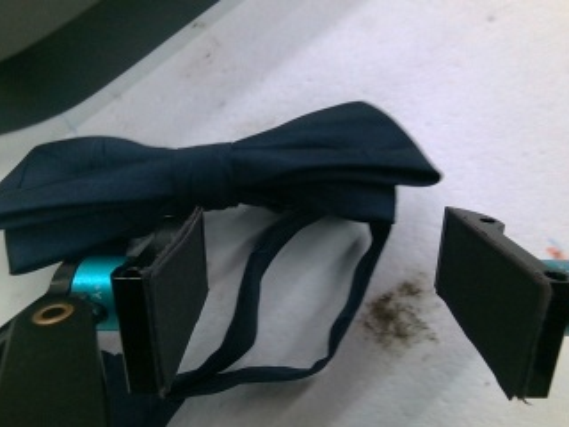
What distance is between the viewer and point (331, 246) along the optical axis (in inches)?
4.92

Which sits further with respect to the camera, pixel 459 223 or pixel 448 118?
pixel 448 118

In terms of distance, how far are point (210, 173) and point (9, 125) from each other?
85 millimetres

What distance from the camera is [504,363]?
7.2 centimetres

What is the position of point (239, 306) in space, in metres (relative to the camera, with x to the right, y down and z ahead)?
(-0.014, 0.028, 0.117)

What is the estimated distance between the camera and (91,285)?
75 millimetres

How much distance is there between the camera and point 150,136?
0.445 ft

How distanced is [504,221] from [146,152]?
112 millimetres

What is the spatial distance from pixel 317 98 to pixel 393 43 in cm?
3.7

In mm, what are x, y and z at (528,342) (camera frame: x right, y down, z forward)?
(42, 22, 65)

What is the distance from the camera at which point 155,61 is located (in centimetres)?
14.3

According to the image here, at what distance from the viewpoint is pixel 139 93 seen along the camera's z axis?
14.0 centimetres

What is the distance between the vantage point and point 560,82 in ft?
0.455

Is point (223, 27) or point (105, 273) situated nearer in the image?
point (105, 273)

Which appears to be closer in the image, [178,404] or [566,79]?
[178,404]

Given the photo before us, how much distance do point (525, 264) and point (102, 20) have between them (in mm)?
131

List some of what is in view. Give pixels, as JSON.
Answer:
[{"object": "navy bow tie", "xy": [201, 178]}]

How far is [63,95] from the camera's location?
132 millimetres
